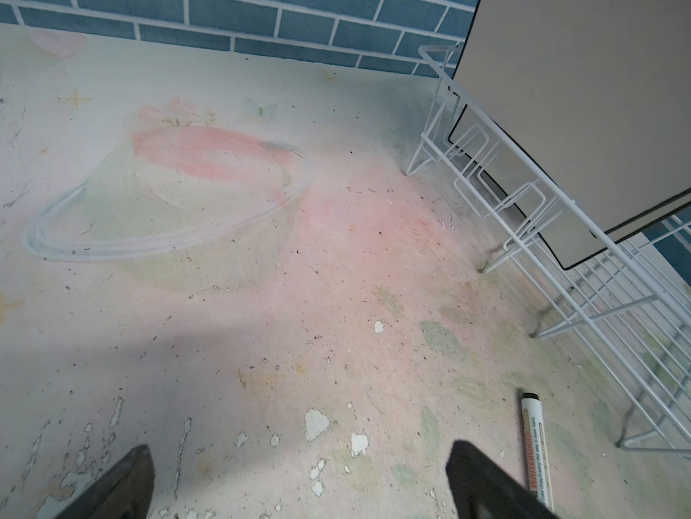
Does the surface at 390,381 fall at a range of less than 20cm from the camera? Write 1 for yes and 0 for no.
0
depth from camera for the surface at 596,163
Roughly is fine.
31cm.
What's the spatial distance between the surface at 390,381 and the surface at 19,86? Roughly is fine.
44cm.
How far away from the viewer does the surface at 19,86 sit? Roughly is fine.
26cm.
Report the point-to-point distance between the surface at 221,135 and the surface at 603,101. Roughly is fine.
35cm.
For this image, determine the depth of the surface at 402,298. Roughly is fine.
31cm.
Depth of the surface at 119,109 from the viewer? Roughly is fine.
30cm.
